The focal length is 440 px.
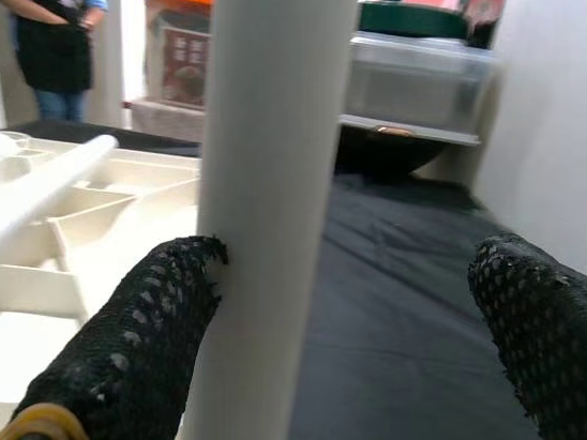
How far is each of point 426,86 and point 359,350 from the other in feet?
2.009

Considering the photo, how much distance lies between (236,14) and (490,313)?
0.083 meters

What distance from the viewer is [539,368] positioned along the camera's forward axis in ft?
0.237

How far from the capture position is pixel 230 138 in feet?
0.327

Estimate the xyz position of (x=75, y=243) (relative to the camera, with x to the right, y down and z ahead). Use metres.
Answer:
(-0.175, 0.019, 0.354)

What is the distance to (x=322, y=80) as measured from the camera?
96 millimetres

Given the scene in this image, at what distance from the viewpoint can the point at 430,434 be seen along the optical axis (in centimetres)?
24.4

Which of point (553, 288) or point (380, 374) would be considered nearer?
point (553, 288)

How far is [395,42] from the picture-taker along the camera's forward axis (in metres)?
0.769

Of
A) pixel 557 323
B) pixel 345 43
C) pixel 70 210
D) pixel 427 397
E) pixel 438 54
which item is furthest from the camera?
pixel 438 54

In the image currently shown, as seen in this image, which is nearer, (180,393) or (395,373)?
(180,393)

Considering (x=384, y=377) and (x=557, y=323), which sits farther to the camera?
(x=384, y=377)

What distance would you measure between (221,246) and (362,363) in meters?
0.224

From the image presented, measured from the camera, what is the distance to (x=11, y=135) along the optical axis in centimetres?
51.9

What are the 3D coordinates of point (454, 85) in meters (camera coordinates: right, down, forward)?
(0.293, -0.245, 0.777)

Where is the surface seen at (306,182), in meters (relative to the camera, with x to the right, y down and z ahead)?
(0.003, -0.009, 0.103)

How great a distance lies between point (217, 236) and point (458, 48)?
0.806m

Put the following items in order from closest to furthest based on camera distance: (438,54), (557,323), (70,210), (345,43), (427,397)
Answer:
(557,323)
(345,43)
(427,397)
(70,210)
(438,54)

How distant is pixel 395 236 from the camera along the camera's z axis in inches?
21.23

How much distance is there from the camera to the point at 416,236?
21.82 inches

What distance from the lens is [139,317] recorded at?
6.7 cm

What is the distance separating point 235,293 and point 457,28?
87.0 centimetres

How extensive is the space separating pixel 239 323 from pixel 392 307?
0.288m
